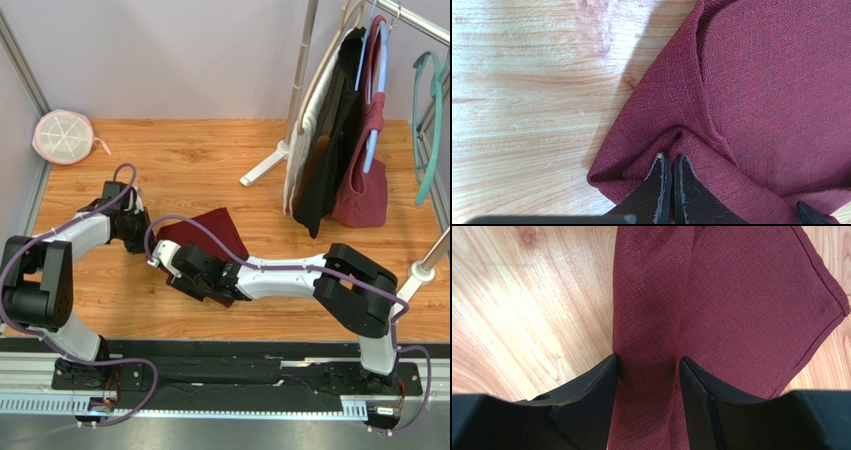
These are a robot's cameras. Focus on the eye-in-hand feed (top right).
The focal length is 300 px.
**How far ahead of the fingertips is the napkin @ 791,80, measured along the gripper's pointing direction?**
5.4 centimetres forward.

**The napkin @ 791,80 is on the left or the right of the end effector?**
right

